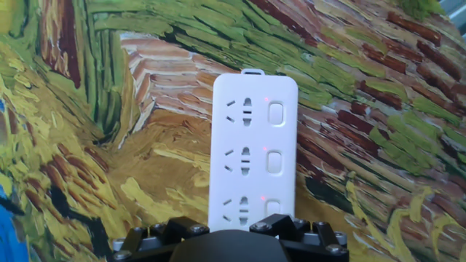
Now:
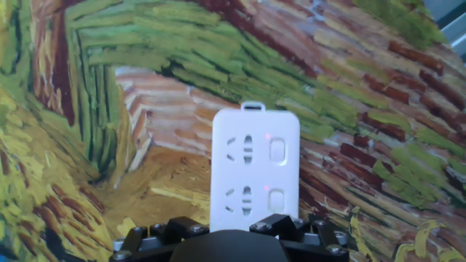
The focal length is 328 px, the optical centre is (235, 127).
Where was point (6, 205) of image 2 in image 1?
[14, 163]
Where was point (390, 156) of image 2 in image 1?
[387, 124]
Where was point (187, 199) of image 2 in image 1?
[188, 161]
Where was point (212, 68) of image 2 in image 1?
[214, 34]
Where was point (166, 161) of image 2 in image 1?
[168, 124]
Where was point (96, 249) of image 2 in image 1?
[100, 206]
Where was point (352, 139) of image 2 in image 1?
[349, 106]
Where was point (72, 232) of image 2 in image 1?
[76, 190]
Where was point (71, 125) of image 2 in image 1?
[77, 87]
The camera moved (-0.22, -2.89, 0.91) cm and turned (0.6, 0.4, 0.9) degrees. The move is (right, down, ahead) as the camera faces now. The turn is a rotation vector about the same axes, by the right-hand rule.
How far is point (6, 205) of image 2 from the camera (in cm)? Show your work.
Same point in image 1: (14, 163)
Lens distortion: small
With the camera's turn undone = (14, 163) rotated by (-0.6, -0.4, -0.9) degrees = (11, 170)
Parallax in y = 170 - 205 = -35 px
Pixels from centre = 170 - 127 = 43 px
Depth = (focal length · move down - pixels from centre · move ahead) / parallax = (328 · (-2.89) - 43 · 0.91) / (-35) = (-947.92 - 39.13) / (-35) = -987.05 / (-35) = 28.2 cm
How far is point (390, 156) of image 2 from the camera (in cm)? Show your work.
Same point in image 1: (387, 124)
Lens distortion: small
With the camera's turn undone = (387, 124) rotated by (-0.6, -0.4, -0.9) degrees = (384, 125)
Parallax in y = 125 - 156 = -31 px
Pixels from centre = 125 - 127 = -2 px
Depth = (focal length · move down - pixels from centre · move ahead) / parallax = (328 · (-2.89) - (-2) · 0.91) / (-31) = (-947.92 - (-1.82)) / (-31) = -946.1 / (-31) = 30.5 cm
